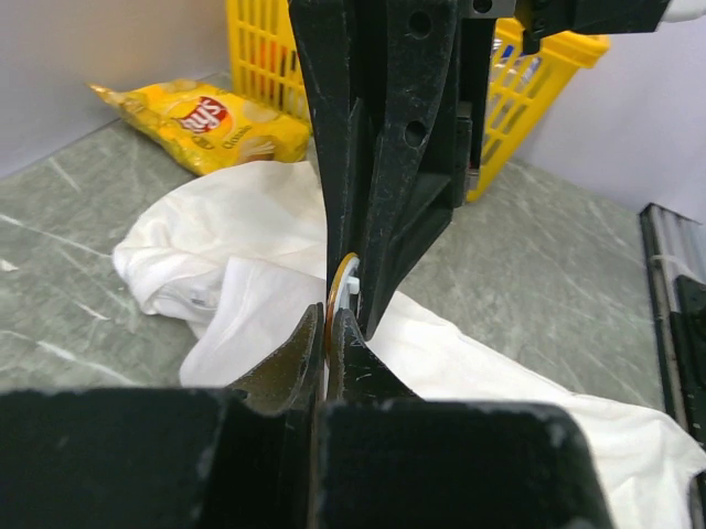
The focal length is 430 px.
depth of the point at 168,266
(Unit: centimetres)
39.4
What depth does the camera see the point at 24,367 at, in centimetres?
31.5
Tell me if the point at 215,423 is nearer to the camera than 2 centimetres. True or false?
False.
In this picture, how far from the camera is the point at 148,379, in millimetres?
332
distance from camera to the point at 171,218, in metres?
0.434
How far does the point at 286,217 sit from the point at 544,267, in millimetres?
337
